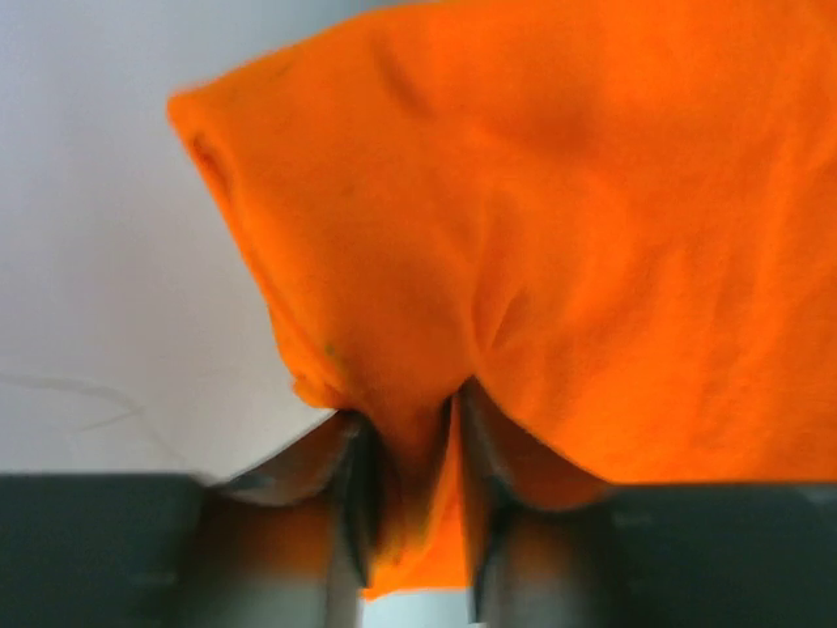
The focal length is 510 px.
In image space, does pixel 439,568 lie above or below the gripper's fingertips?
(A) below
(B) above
(A) below
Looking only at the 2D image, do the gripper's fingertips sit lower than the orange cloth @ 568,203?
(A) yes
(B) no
(A) yes
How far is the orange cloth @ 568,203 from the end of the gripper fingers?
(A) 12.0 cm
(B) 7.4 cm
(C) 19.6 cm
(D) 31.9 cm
(B) 7.4 cm
